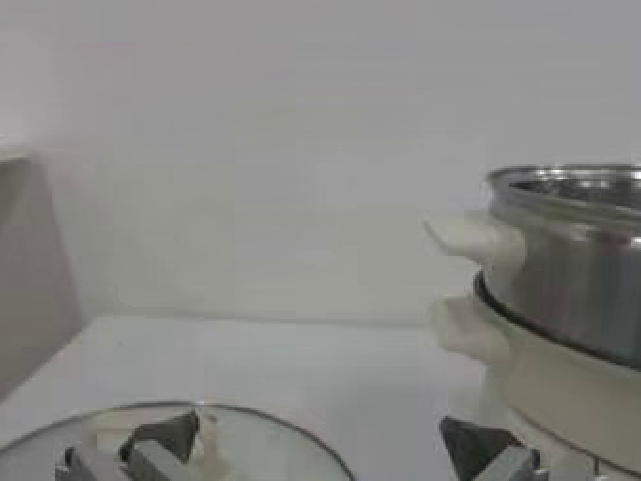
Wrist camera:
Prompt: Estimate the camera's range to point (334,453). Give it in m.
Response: 0.481

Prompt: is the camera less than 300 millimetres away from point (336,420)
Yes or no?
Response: No

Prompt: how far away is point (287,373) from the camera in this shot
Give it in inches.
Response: 24.5

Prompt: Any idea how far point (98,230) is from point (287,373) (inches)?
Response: 12.4

